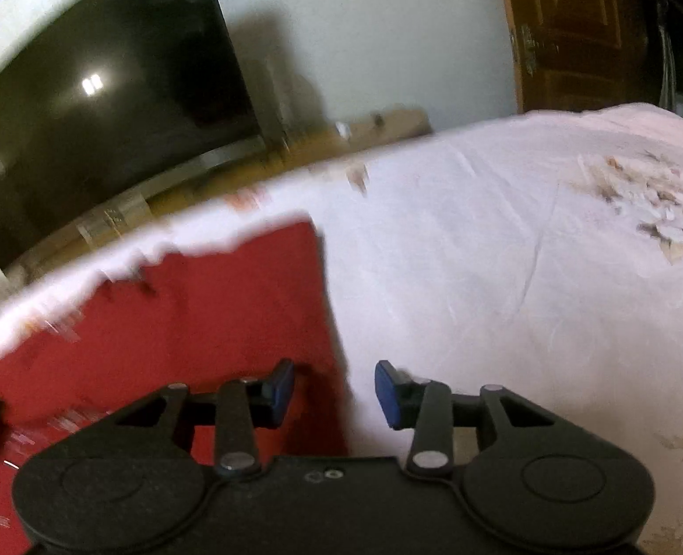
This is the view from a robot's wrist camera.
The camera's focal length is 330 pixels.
The spot at (392, 260) is how far from the camera (centimeters)? A rough figure will do. Leave out the unit. -> 25
Camera-to-spot at (458, 419) range (centimeters)? A rough figure will do. Leave out the unit. -> 9
Find the depth of the spot at (107, 301). Report lengths in centimeters. A rough figure will do. Leave out the unit. -> 29
Depth of the spot at (605, 225) from the viewer (centimeters)? A rough figure will do. Leave out the unit. -> 23
Camera distance of the spot at (159, 161) (centimeters)? A rough figure will do. Leave out the unit. -> 77
What's the distance from my viewpoint to the spot at (558, 513) (centimeters)? A rough figure will do. Leave out the unit. -> 3
